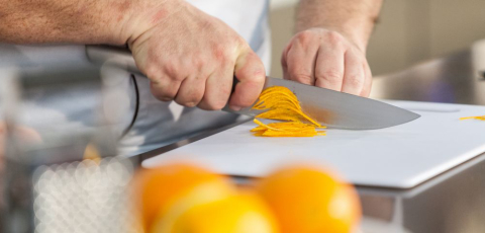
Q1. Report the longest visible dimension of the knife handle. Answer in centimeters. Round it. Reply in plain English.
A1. Along its longest axis, the knife handle measures 14 centimetres.

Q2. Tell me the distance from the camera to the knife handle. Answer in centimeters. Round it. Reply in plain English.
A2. The knife handle appears at a camera distance of 87 centimetres.

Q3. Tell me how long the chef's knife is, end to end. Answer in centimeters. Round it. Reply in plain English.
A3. The maximum extent of the chef's knife is roughly 34 centimetres.

